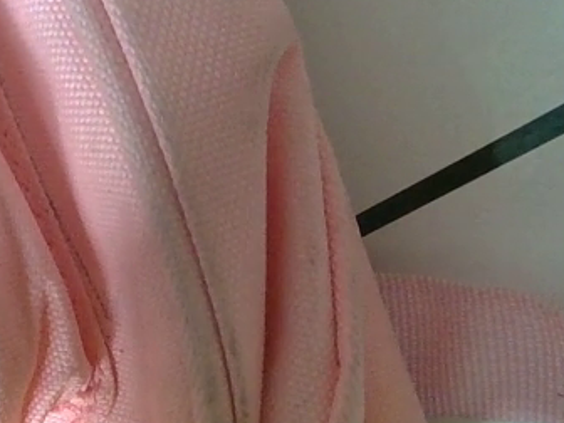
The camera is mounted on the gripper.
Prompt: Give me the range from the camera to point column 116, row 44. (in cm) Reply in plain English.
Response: The camera is separated from point column 116, row 44 by 7.3cm.

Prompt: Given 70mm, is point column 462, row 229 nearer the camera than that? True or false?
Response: false

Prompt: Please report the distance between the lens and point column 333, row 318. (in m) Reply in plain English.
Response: From where the picture was taken, point column 333, row 318 is about 0.079m away.

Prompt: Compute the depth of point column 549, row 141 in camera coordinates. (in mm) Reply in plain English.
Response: From the lens, point column 549, row 141 is about 104mm away.

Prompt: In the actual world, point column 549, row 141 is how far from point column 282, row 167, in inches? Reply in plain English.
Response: The distance separating point column 549, row 141 and point column 282, row 167 is roughly 1.8in.

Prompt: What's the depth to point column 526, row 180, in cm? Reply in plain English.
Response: In camera coordinates, point column 526, row 180 has a depth of 10.6cm.

